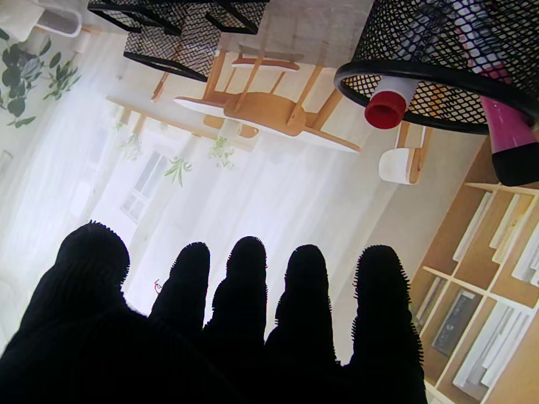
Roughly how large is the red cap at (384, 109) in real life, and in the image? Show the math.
Physical span ~ 1.4 cm
Opposite edges: (369, 103), (403, 116)
Span in pixels = sqrt((403 - 369)**2 + (116 - 103)**2) = 36 px
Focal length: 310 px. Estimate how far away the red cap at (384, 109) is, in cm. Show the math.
Depth = focal length * physical span / span in pixels = 310 * 1.4 / 36 = 12.1 cm
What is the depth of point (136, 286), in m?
0.597
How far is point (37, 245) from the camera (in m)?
0.838
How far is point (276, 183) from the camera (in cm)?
48.3
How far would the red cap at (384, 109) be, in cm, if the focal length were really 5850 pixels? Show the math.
Depth = focal length * physical span / span in pixels = 5850 * 1.4 / 36 = 227.5 cm
